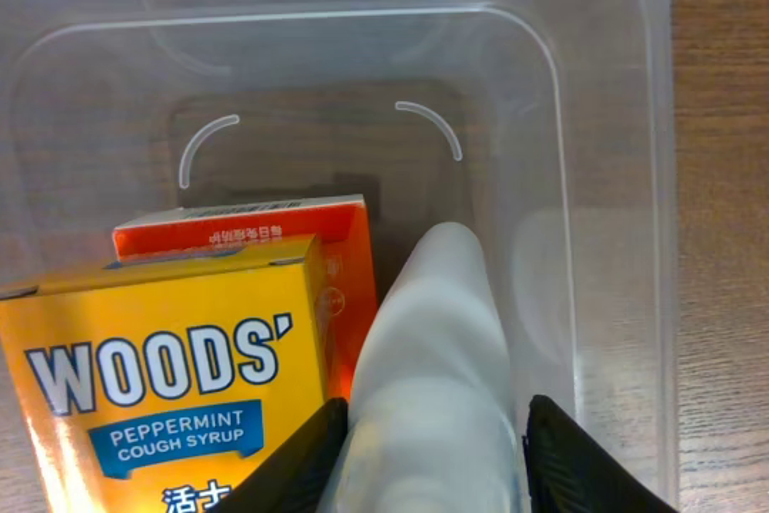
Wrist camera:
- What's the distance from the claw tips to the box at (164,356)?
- Around 5.4 cm.
